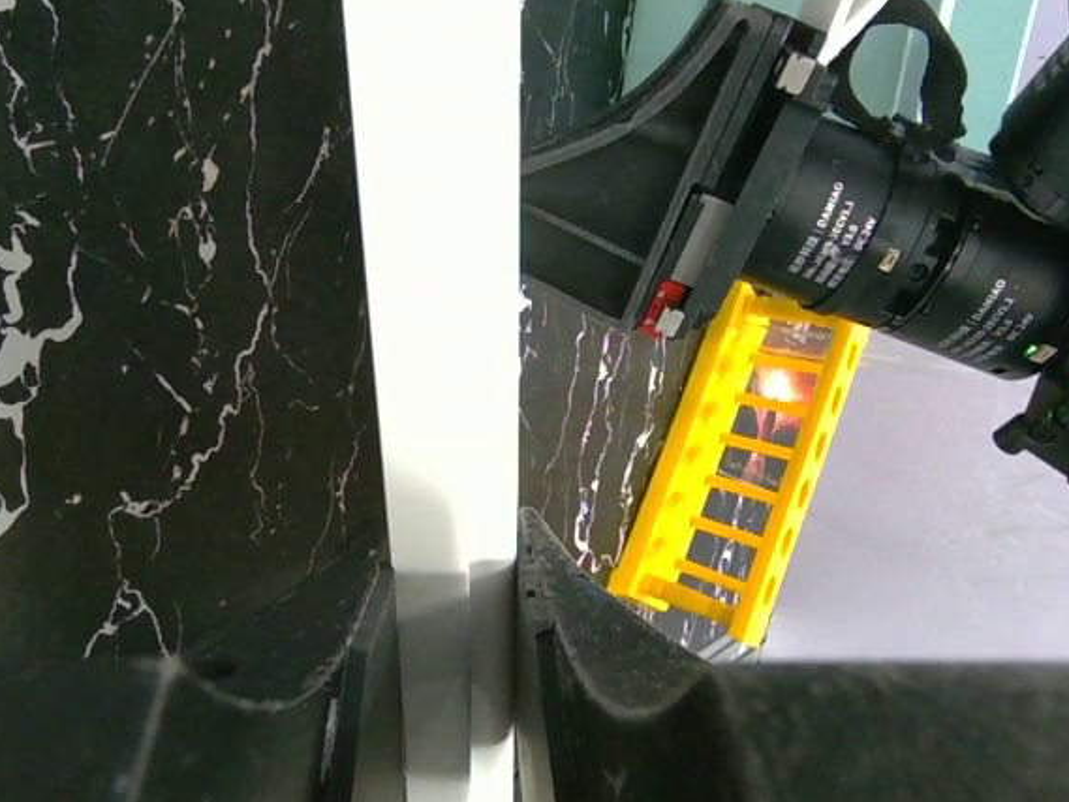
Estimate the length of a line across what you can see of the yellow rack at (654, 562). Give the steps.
Real size: about 9.5 cm
Edges: (669, 435), (814, 489)
Size in pixels = sqrt((814 - 669)^2 + (489 - 435)^2) = 155 px
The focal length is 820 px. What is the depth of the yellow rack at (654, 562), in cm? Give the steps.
Depth = focal length * real size / size in pixels = 820 * 9.5 / 155 = 50.3 cm
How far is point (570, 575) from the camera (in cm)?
10.2
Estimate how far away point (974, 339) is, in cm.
25.3
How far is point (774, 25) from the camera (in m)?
0.218
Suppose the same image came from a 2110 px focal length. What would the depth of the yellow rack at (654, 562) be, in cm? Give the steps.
Depth = focal length * real size / size in pixels = 2110 * 9.5 / 155 = 129.3 cm
